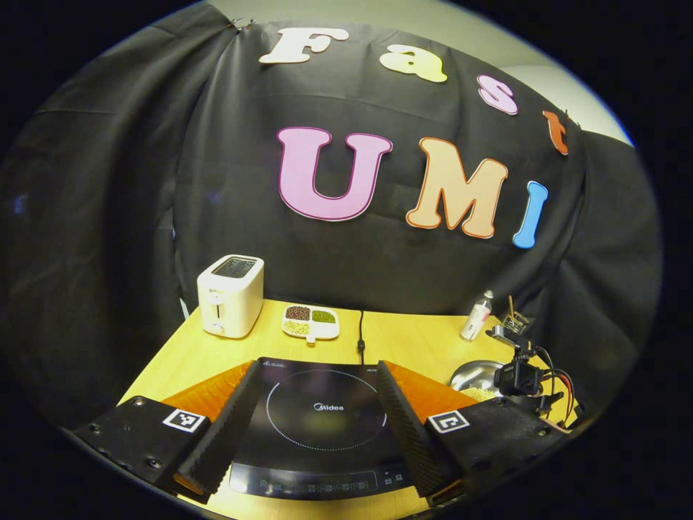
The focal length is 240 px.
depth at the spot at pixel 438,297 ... 743 millimeters
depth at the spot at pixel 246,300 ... 473 millimeters
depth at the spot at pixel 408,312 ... 758 millimeters
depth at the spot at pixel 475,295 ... 758 millimeters
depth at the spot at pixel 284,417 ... 262 millimeters
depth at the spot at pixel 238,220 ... 617 millimeters
